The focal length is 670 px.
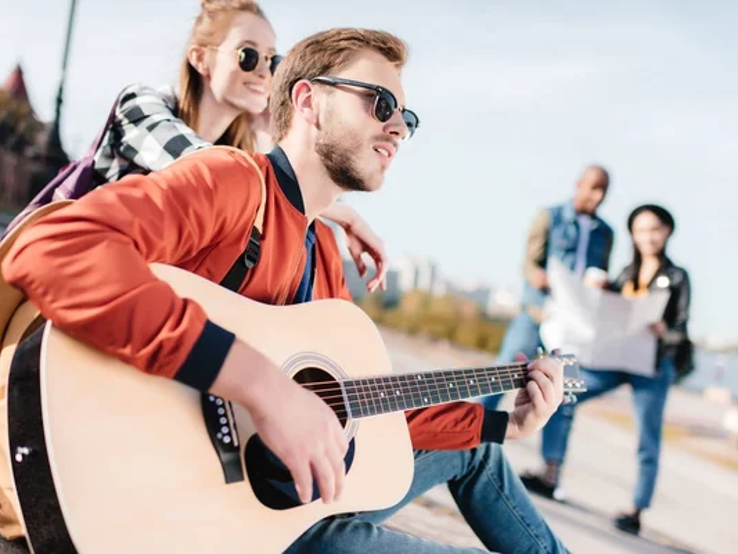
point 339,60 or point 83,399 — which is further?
point 339,60

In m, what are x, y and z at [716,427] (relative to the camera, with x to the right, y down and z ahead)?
(6.74, 2.91, 12.97)

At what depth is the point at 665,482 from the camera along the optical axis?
6.89 metres

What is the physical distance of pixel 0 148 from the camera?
63.9 ft

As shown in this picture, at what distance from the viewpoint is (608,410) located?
1329 centimetres

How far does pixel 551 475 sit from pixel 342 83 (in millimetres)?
3738

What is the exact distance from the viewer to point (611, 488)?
234 inches

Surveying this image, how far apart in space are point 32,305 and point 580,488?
5.18 metres

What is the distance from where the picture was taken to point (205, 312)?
1.36 metres

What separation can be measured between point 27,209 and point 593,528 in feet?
12.6

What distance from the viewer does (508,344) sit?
15.8 ft

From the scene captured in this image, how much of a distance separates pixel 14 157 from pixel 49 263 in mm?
21005

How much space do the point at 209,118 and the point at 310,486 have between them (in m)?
1.75

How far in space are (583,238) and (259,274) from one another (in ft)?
11.5

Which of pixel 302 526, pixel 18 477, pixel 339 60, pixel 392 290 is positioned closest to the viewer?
pixel 18 477

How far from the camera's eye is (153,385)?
132 centimetres

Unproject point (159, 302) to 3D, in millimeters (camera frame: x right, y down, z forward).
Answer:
(-378, 46, 1208)

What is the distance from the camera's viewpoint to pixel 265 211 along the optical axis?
171 centimetres

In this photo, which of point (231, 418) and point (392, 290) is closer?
point (231, 418)

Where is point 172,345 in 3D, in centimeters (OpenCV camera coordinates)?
(-36, 12, 121)

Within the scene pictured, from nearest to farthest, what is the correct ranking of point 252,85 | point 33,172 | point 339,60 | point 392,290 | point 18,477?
point 18,477 < point 339,60 < point 252,85 < point 33,172 < point 392,290

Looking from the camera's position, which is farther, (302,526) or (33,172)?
(33,172)

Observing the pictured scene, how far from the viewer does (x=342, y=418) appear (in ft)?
5.63
